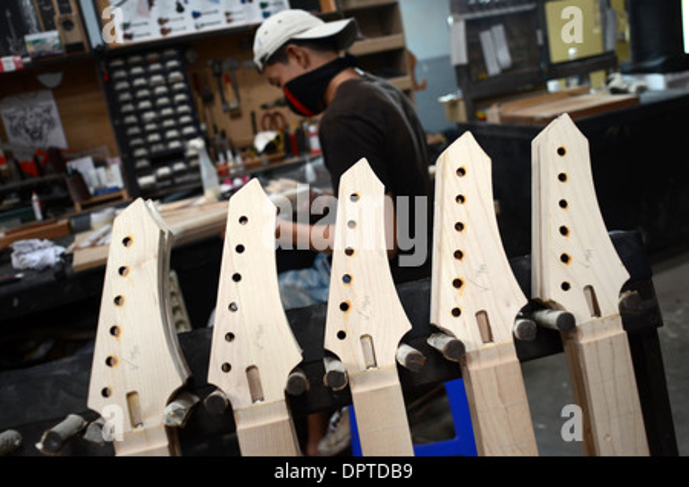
(1) Work out how far the blue plastic object at 446,444 is from the black face mask at 314,86. Answer in feet. Tell me briefly.
Solution: Approximately 3.2ft.
(2) If you measured the white baseball cap with a tape, what would you get along its longest side? Answer in feet. Tell me briefly.
Solution: It measures roughly 0.8ft.
(3) From the camera, how far is the blue plastic object? Answer in feet. Tell me briefly.
Solution: Around 7.9ft.
(4) From the white baseball cap at 299,31, how far is the man in workshop at 346,141? Answer in feet. Tell me briefly.
Solution: The distance is about 1.2ft.
